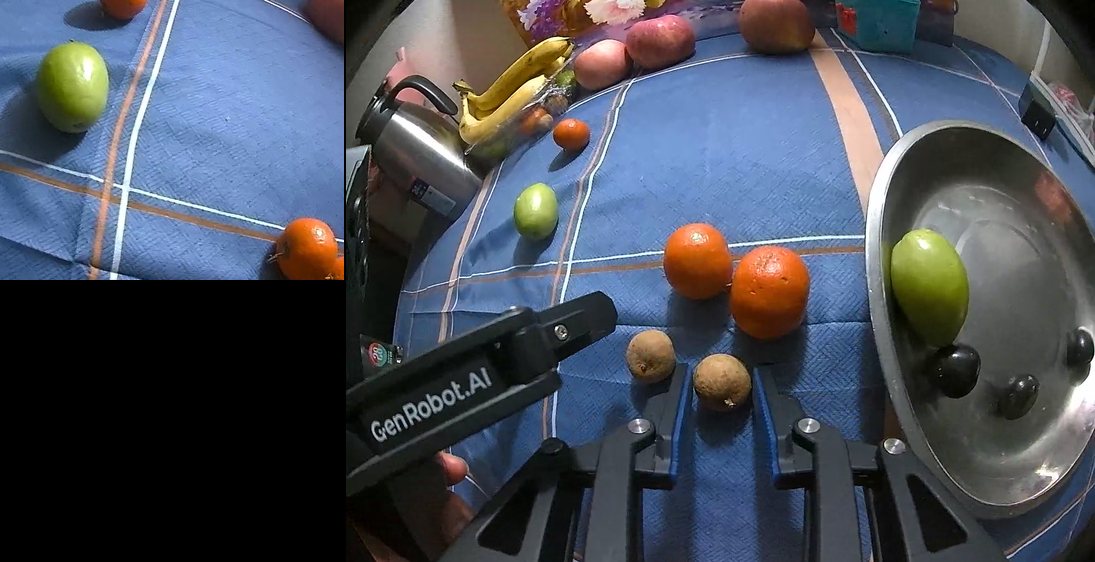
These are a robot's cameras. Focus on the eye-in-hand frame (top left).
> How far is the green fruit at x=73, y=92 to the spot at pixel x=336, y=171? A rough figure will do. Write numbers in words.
eighteen centimetres
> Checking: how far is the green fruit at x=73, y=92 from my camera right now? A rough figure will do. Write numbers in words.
thirteen centimetres
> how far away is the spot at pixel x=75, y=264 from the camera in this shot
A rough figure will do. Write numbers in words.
twelve centimetres
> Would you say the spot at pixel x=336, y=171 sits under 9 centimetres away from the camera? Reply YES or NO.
NO
